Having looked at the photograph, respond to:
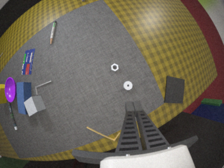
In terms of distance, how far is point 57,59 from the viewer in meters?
0.22

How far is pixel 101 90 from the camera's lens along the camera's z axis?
22.5 centimetres

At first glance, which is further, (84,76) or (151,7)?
(151,7)

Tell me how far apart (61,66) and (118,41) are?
0.17 metres

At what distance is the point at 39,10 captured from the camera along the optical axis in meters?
0.22

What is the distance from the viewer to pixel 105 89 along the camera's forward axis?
22.6cm

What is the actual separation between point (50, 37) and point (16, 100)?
0.26m

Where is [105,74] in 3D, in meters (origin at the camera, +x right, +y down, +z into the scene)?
(-0.015, -0.022, 0.227)

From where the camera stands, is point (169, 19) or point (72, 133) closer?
point (72, 133)

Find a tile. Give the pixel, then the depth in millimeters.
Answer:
(174, 90), 231 millimeters

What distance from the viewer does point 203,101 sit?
1.13 meters

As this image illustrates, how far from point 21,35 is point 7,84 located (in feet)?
0.67

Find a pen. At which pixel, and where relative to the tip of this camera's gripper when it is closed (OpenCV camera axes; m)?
[53,32], offset (-0.206, -0.185, 0.087)

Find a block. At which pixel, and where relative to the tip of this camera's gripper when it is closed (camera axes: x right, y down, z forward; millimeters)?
[34,105], offset (-220, 25, 46)

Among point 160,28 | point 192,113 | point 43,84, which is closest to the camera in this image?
point 43,84

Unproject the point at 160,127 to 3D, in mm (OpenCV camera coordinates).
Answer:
(396, 361, 643)

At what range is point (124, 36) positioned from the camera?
233mm

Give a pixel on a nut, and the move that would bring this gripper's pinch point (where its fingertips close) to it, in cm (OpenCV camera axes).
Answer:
(115,65), offset (-2.0, -7.3, 9.6)

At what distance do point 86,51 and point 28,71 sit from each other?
0.675 feet

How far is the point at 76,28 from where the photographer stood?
227mm

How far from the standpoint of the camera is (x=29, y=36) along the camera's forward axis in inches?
8.55

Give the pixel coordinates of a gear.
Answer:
(128, 83)

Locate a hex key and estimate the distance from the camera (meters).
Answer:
(104, 135), 0.218 meters
